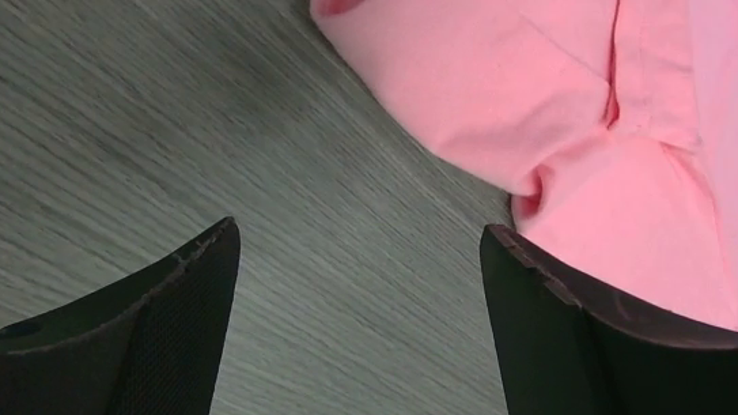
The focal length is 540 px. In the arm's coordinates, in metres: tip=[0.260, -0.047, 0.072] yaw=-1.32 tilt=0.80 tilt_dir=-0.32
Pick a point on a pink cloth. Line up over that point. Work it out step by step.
Pink cloth: pixel (579, 18)
Going straight down, the gripper lands at: (288, 189)
Offset right in the picture ≈ 0.131 m
Offset up in the picture ≈ 0.064 m
Picture right, in the arm's axes = (cos(yaw), sin(yaw)) = (cos(-1.32), sin(-1.32)) = (0.248, -0.969)
Picture up, in the arm's axes = (-sin(yaw), cos(yaw)) = (0.969, 0.248)
Move = offset right × picture right + offset up × picture up = 0.131 × (0.248, -0.969) + 0.064 × (0.969, 0.248) = (0.095, -0.111) m
Target = tip + move = (0.260, -0.047) + (0.095, -0.111) = (0.355, -0.158) m
Length of the move = √(0.095² + (-0.111)²) = 0.146 m
Lined up before moving (within 0.02 m)? 0.146 ≥ 0.02, so no
